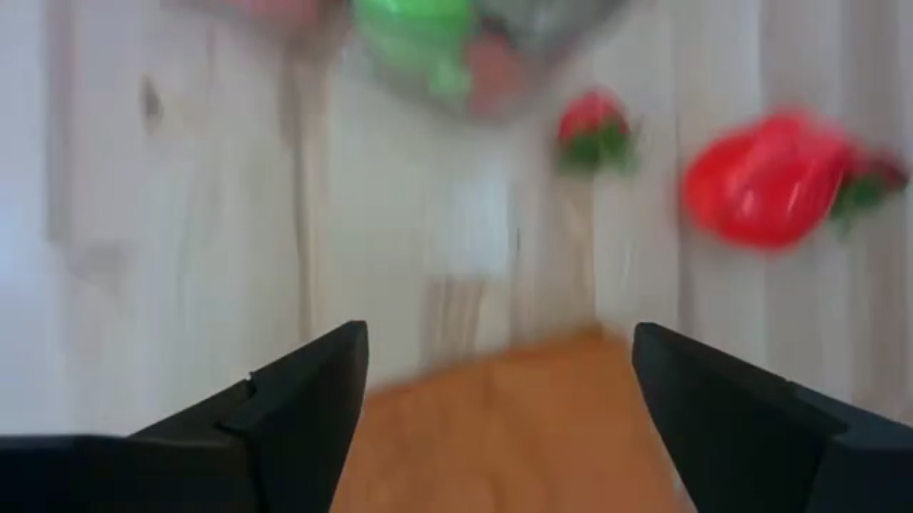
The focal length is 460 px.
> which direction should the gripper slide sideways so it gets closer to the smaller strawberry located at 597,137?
right
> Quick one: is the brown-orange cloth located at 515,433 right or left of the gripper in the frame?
right
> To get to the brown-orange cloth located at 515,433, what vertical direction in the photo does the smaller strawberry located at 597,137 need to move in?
down
